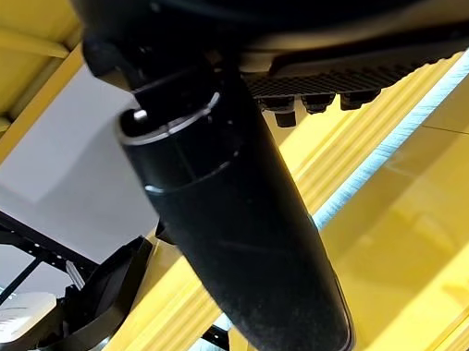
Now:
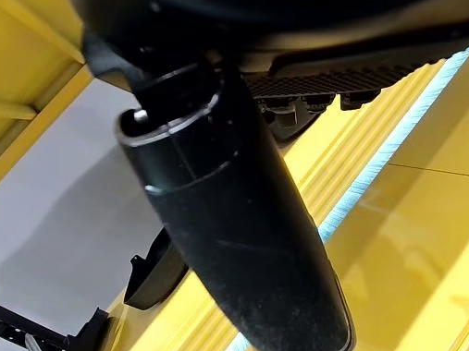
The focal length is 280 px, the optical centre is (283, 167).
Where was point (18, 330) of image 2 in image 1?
[59, 256]
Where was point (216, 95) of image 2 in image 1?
on the gripper
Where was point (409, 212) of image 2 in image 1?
[438, 177]
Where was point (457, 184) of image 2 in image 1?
out of view
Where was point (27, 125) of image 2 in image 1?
[61, 63]
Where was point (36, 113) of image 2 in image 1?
[69, 51]
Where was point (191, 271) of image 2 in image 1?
hidden
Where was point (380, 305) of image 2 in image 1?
[396, 264]
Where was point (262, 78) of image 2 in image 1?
on the gripper
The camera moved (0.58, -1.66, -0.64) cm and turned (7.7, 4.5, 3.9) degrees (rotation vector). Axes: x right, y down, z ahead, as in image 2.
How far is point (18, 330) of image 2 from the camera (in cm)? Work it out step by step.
Match in image 1: (59, 256)
Lens distortion: small
Without the rotation = (59, 256) rotated by (-7.7, -4.5, -3.9) degrees = (14, 326)
Shift in x = 14 - 18 = -4 px, too small to triangulate
Estimated depth ≈ 64.3 cm
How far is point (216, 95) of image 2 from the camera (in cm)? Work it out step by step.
Match in image 1: it moves with the camera, so can't triangulate
Estimated depth ≈ 5.3 cm
